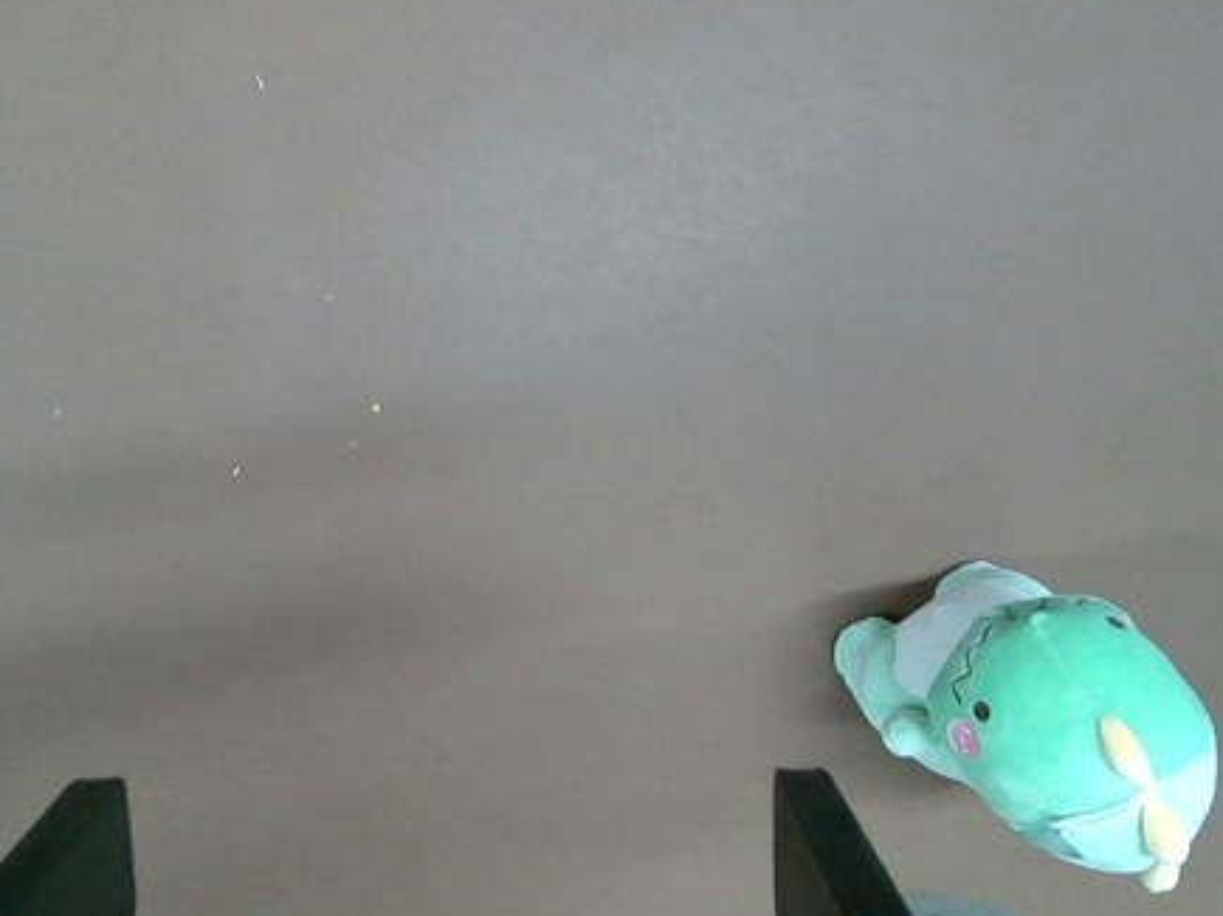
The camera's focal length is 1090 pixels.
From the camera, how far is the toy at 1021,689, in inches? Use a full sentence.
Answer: The depth of the toy at 1021,689 is 17in.
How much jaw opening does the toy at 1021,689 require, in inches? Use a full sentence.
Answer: The width of the toy at 1021,689 is 4in.
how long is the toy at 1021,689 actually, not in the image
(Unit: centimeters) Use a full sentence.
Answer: In real life, the toy at 1021,689 is about 15cm long.
